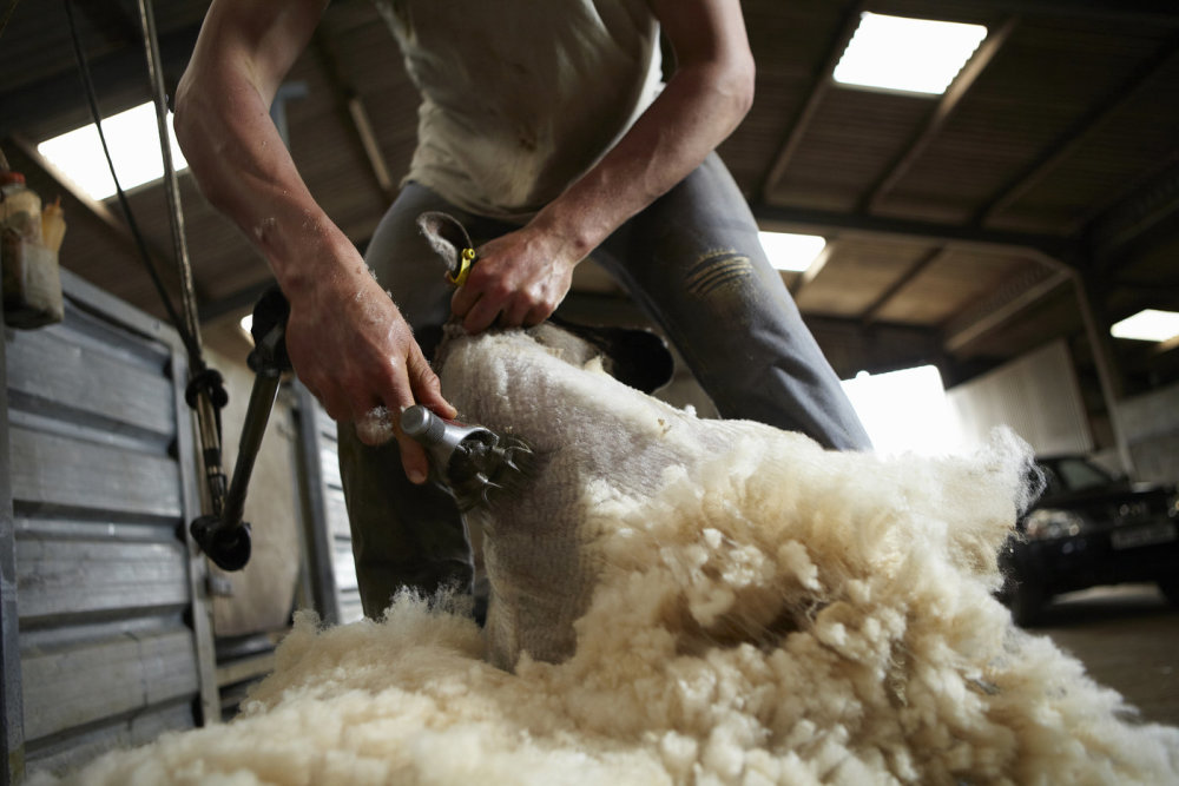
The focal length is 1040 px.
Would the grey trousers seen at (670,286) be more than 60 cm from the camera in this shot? Yep.
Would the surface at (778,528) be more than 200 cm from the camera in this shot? Nope.
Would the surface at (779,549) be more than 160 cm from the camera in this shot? Nope.
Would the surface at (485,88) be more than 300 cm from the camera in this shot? Nope.
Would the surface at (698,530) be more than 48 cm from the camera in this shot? Yep.
